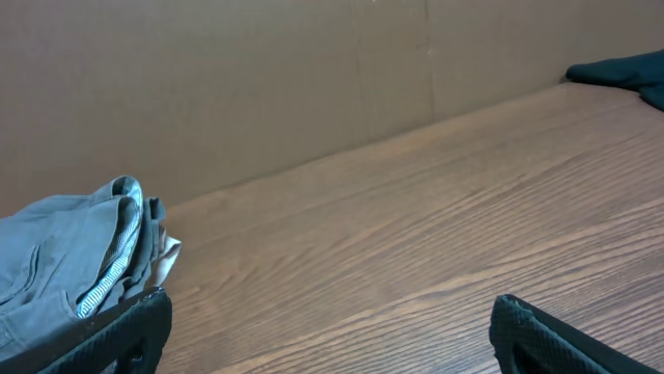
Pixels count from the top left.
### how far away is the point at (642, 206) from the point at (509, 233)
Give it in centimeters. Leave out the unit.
14.0

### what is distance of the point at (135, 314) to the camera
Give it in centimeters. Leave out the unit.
7.9

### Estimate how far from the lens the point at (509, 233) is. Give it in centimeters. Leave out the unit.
35.9

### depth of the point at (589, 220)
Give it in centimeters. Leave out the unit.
34.9

